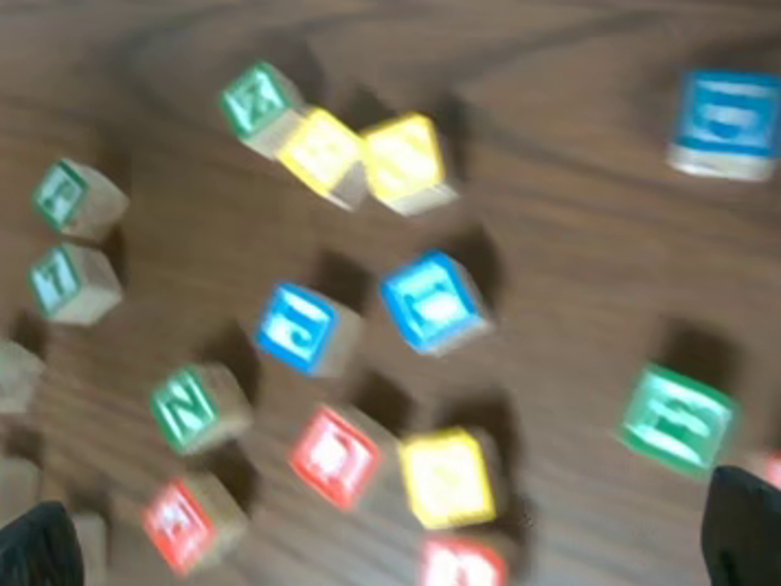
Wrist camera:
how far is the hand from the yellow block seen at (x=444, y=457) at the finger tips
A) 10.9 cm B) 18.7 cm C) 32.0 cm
B
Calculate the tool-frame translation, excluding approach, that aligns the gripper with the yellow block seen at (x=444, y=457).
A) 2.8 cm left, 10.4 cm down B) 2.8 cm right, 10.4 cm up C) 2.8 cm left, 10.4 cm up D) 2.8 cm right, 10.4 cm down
D
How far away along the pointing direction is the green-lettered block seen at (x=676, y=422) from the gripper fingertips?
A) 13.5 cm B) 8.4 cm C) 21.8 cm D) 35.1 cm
A
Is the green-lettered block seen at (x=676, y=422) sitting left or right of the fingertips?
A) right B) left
A
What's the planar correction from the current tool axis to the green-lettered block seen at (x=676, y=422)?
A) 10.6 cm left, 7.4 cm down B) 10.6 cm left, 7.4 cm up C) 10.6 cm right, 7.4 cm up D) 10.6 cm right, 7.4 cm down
D
